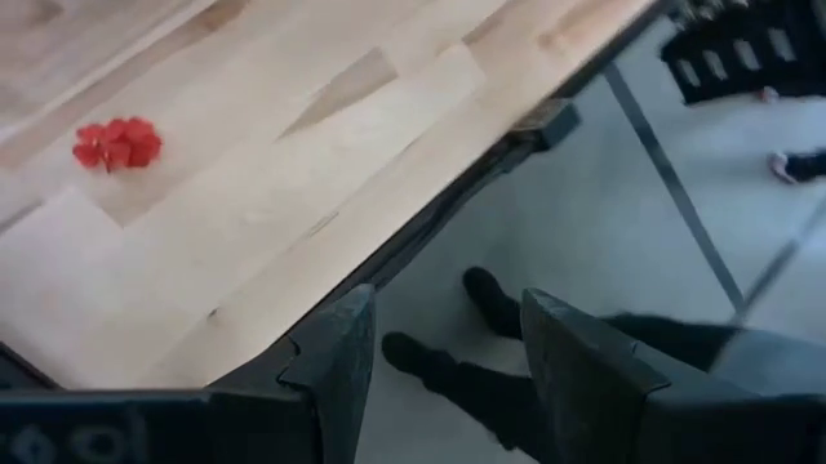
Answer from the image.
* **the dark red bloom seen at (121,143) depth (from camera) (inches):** 11.7
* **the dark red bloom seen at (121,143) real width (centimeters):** 3.3
